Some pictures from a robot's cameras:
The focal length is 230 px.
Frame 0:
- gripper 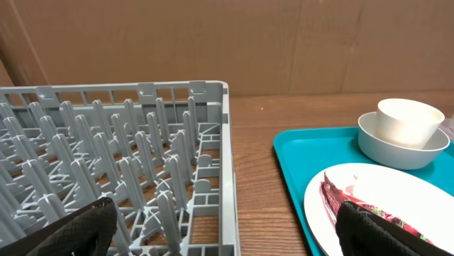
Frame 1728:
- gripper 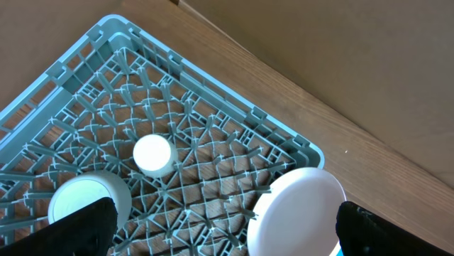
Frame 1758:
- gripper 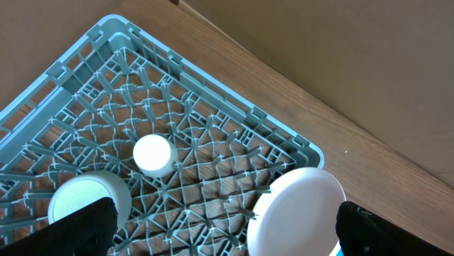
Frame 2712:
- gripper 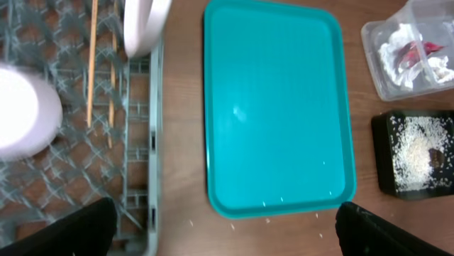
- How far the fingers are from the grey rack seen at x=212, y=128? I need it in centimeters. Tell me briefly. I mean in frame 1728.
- The grey rack seen at x=212, y=128 is located 40.4 centimeters from the end effector's fingertips.
